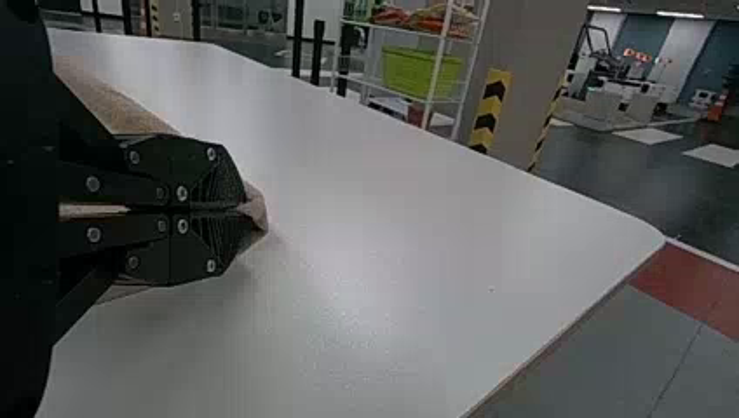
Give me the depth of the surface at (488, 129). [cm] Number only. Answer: 231.6
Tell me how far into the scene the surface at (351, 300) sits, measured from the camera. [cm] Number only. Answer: 19.9
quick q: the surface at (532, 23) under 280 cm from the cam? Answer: yes
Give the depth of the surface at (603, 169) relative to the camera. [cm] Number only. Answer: 377.8
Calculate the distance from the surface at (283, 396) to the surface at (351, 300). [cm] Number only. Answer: 6.4
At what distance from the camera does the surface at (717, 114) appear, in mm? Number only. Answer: 7401
